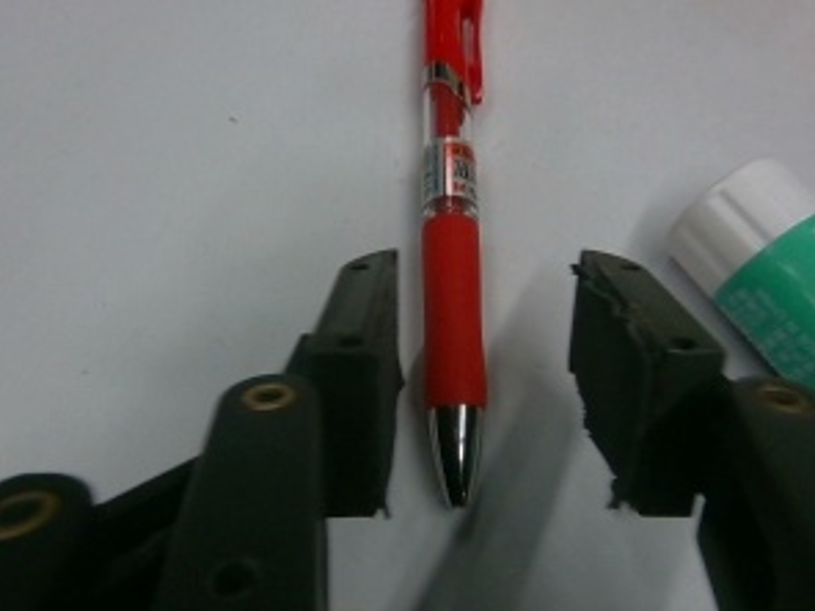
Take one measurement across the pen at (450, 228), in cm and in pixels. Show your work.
Real span ≈ 1.1 cm
Edge pixels: (422, 228), (477, 228)
Span in the image = 477 - 422 = 55 px
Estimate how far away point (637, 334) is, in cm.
7.6
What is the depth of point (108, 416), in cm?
11.4
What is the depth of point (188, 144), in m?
0.143
